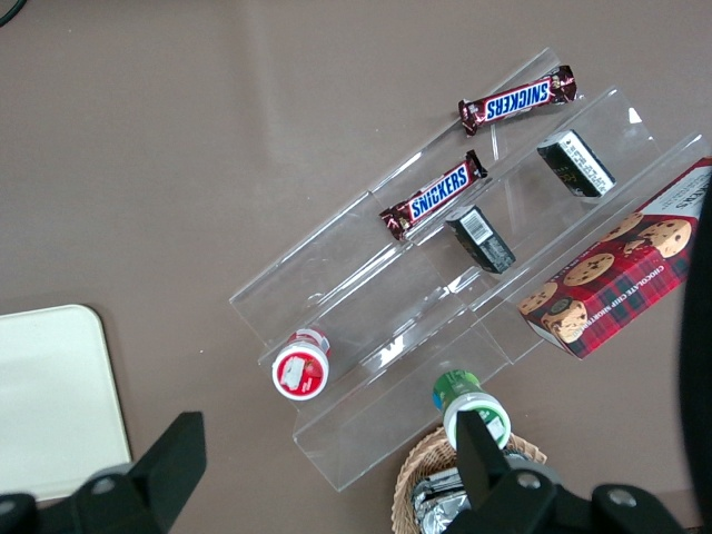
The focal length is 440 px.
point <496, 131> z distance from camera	56.4 cm
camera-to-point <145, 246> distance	57.3 cm
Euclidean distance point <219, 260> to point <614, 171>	50.4 cm
